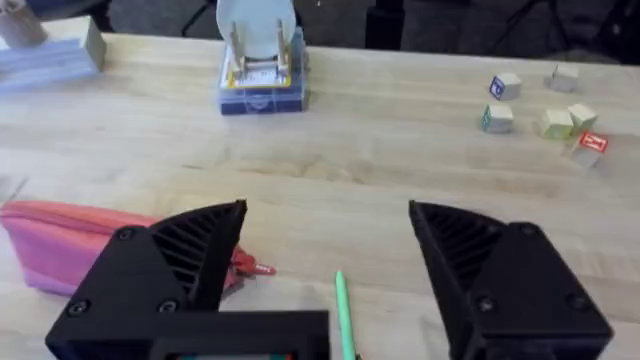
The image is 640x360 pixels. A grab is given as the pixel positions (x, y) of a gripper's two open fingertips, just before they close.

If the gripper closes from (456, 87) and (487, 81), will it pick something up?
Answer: No

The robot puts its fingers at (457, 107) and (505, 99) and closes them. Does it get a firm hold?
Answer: No

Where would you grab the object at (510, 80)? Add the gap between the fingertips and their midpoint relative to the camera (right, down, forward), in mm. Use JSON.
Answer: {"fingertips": [[483, 93], [527, 91]], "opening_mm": 70, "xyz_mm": [282, -128, 571]}

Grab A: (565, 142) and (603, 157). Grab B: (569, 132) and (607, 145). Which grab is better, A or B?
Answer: A

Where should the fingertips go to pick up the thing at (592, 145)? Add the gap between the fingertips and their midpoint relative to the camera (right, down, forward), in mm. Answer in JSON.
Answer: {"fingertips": [[561, 145], [605, 162]], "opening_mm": 53, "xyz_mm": [345, -29, 487]}

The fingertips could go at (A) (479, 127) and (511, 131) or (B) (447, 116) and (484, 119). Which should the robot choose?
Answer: A

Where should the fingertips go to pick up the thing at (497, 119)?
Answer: [[475, 122], [513, 125]]

